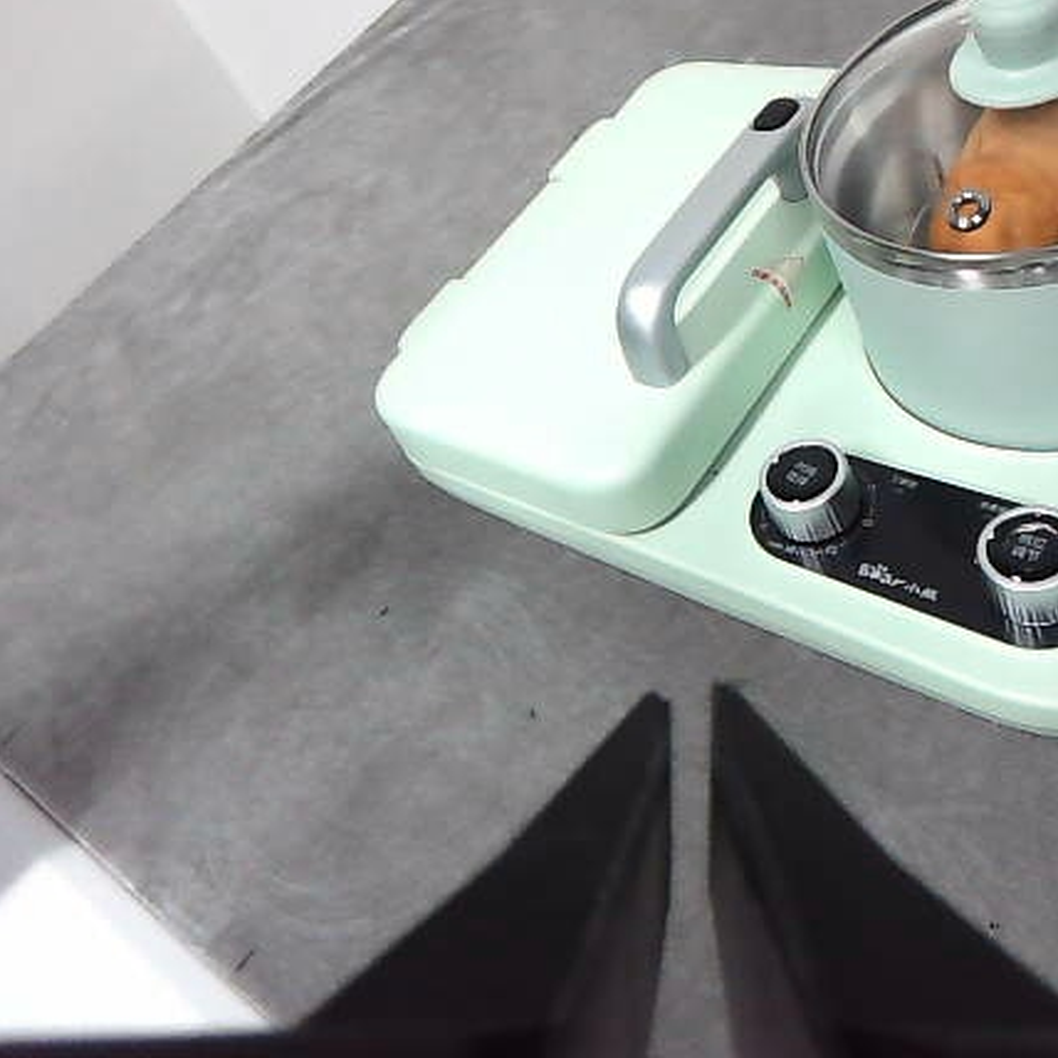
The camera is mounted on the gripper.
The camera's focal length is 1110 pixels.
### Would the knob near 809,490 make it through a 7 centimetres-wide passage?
Yes

